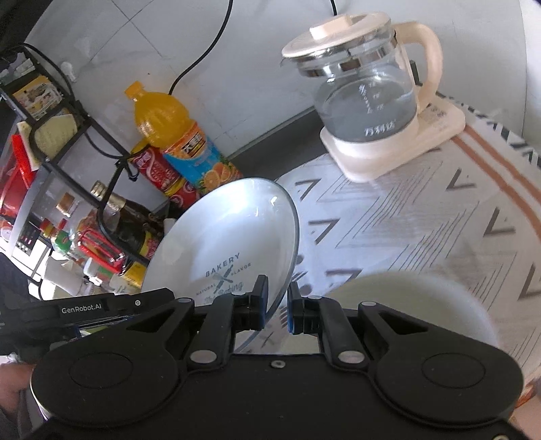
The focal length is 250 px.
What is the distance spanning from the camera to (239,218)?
0.695ft

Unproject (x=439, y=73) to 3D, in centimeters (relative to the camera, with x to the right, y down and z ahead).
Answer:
(23.9, -22.2, 26.5)

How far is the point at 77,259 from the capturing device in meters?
0.408

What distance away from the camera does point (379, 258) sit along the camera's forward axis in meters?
0.280

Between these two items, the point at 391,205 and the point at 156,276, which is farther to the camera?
the point at 391,205

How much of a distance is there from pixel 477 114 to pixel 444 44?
9.57 inches

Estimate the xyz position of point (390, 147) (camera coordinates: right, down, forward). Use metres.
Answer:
(0.157, -0.107, 0.315)

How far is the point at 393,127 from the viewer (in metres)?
0.291

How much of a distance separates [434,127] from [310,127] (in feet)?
0.778

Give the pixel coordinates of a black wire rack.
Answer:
(68, 112)

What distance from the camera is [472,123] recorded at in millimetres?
297

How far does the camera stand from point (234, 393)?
0.045 m

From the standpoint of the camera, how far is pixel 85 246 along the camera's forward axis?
0.327m

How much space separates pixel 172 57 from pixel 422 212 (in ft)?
1.502

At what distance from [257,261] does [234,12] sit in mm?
400

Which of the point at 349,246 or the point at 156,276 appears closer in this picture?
the point at 156,276

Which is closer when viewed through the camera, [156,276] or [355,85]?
[156,276]

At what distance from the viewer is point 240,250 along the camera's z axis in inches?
7.74
